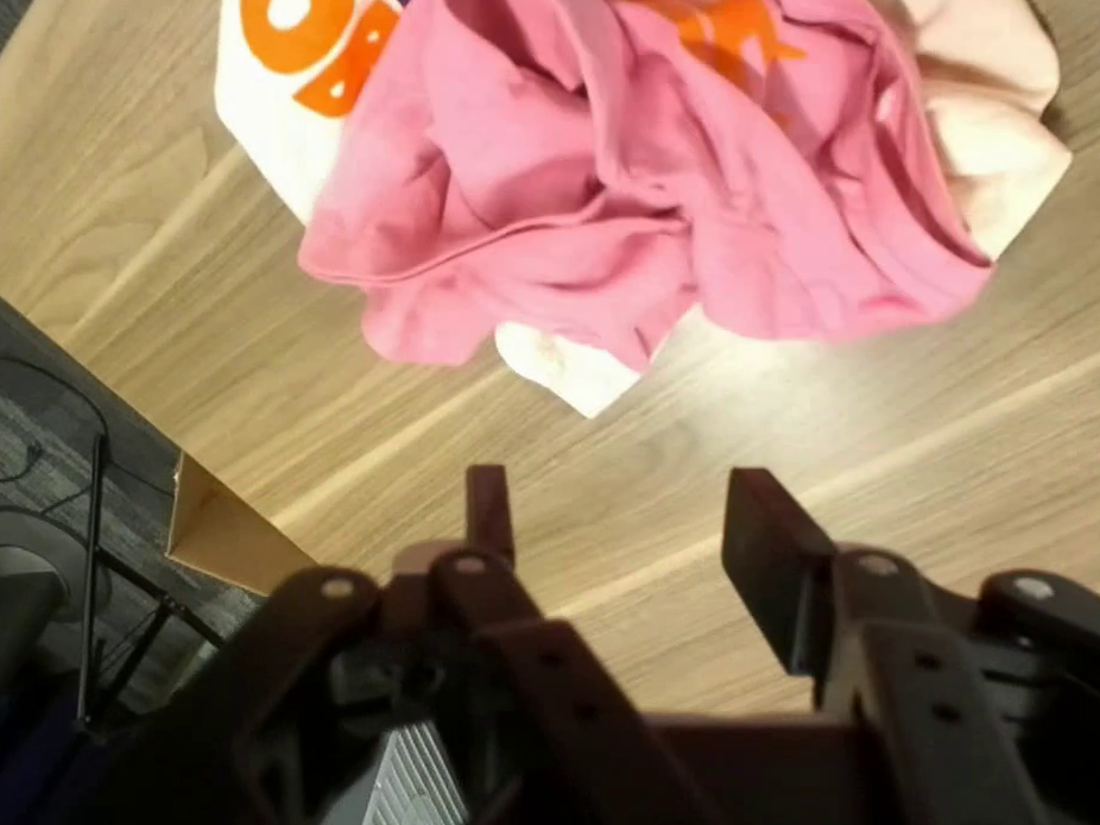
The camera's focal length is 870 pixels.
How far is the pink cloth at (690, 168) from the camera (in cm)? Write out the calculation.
Real span ≈ 22.1 cm
Edges: (334, 168), (940, 168)
Span in the image = 940 − 334 = 606 px
Depth = focal length × real span / span in the image = 870 × 22.1 / 606 = 31.7 cm
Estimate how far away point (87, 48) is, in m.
0.417
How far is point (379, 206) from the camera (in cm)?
34.3
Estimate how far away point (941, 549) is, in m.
0.476
